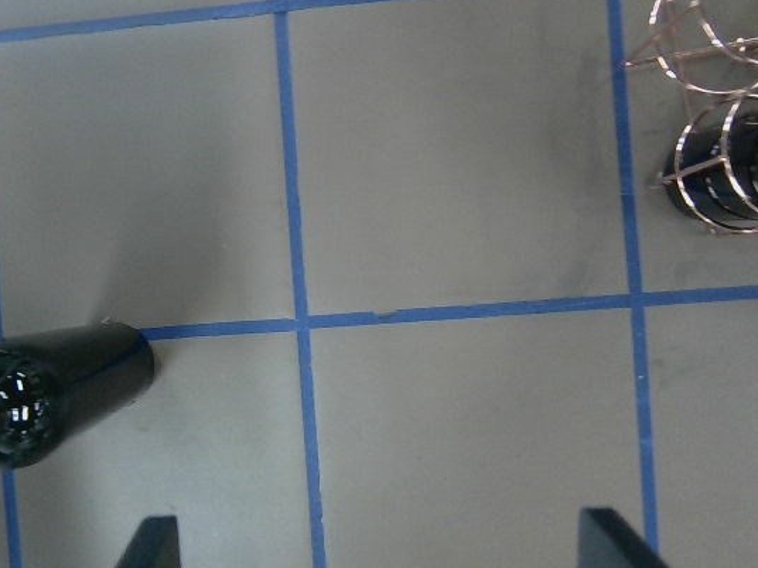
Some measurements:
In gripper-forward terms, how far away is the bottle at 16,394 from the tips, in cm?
I'd say 17.5 cm.
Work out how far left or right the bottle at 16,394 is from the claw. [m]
Looks like 0.171 m to the left.
